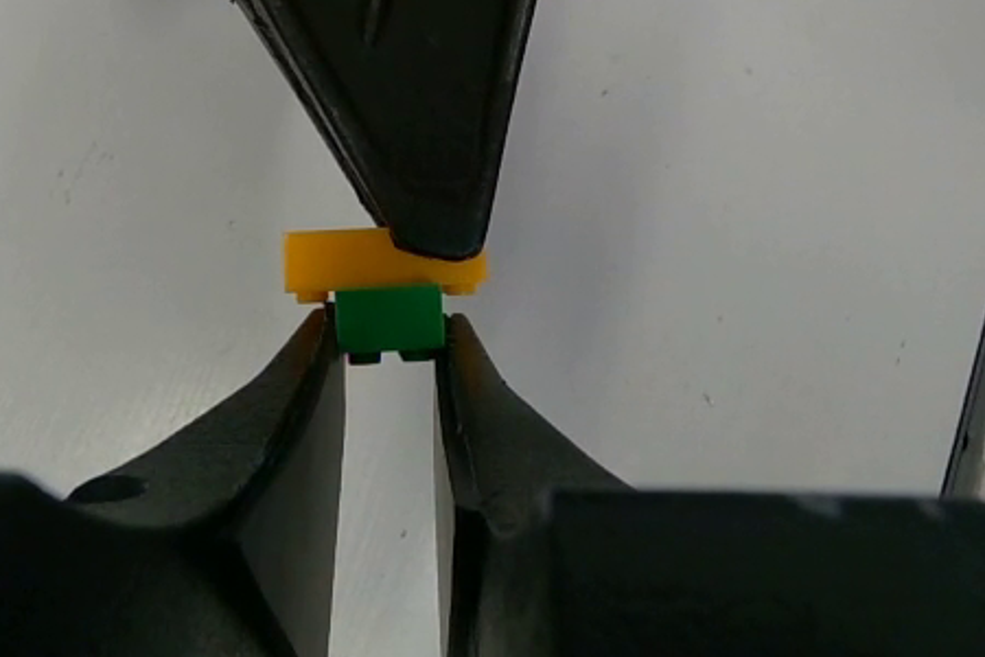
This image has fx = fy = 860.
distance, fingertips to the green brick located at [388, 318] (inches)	0.8
